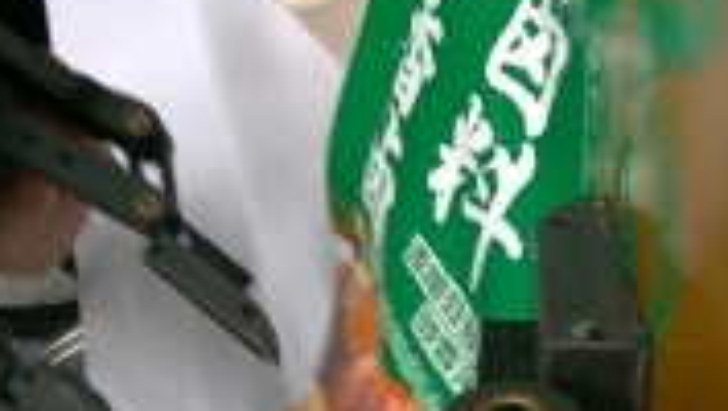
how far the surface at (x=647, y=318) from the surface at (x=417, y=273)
9.2 cm
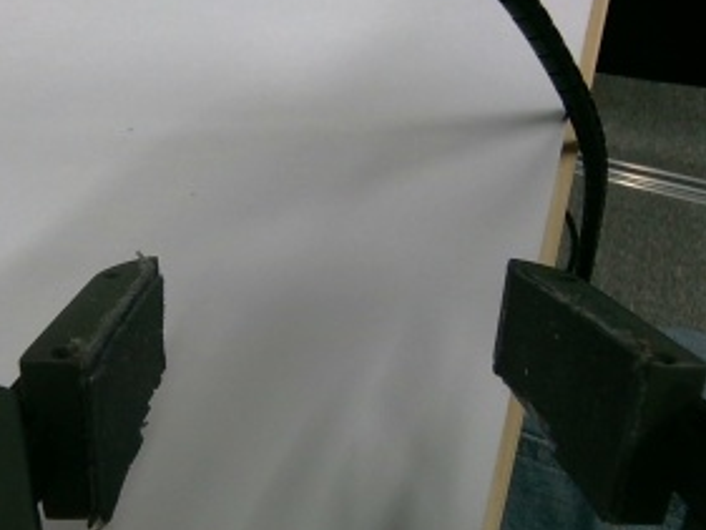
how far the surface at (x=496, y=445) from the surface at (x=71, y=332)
11.4 cm
